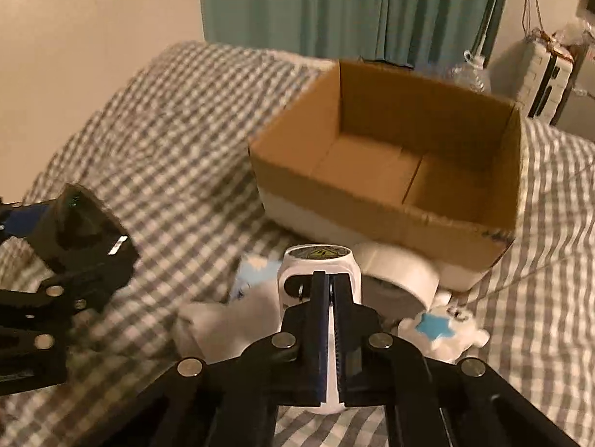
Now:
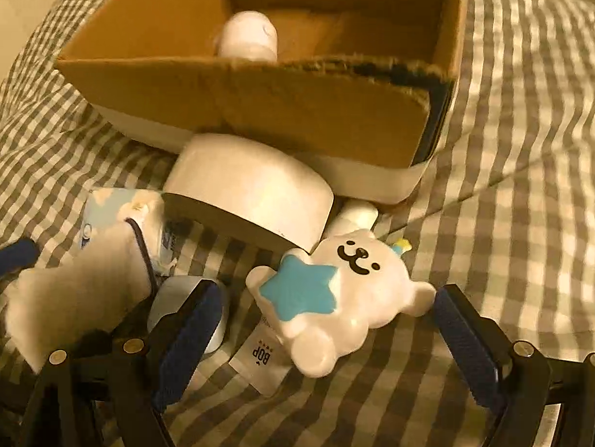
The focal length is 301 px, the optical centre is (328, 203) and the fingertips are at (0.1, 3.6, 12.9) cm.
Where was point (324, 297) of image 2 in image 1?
[447, 331]
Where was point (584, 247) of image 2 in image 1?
[566, 315]
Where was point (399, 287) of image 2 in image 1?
[475, 330]
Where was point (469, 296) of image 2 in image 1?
[505, 337]
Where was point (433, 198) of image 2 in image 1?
[481, 289]
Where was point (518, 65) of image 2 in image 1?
[535, 204]
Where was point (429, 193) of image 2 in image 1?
[479, 286]
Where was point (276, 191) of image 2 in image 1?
[422, 279]
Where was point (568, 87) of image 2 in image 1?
[565, 220]
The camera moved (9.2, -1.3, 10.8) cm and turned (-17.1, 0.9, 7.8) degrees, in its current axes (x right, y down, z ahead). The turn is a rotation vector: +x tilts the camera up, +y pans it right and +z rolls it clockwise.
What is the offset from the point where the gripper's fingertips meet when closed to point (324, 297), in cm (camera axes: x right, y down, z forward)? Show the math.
Same point in image 1: (447, 331)
Lens distortion: too large to triangulate
Depth by eye ≈ 10.1 cm
Right of the camera = (x − centre x) × depth / focal length = (324 − 328) × 10.1 / 301 = -0.1 cm
Down from the camera = (y − centre y) × depth / focal length = (297 − 203) × 10.1 / 301 = 3.2 cm
Offset = (right, down, depth) − fingertips = (-0.1, 3.2, 10.1) − (0.1, 3.6, 12.9) = (-0.2, -0.4, -2.8) cm
Between the fingers? maybe
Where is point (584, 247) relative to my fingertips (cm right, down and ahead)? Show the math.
Same point in image 1: (566, 315)
Lens distortion: too large to triangulate
Depth by eye ≈ 11.1 cm
Right of the camera ≈ 13.1 cm
Down from the camera ≈ 2.2 cm
Offset = (right, down, depth) − fingertips = (13.1, 2.2, 11.1) − (0.1, 3.6, 12.9) = (13.0, -1.4, -1.8) cm
Between the fingers? no
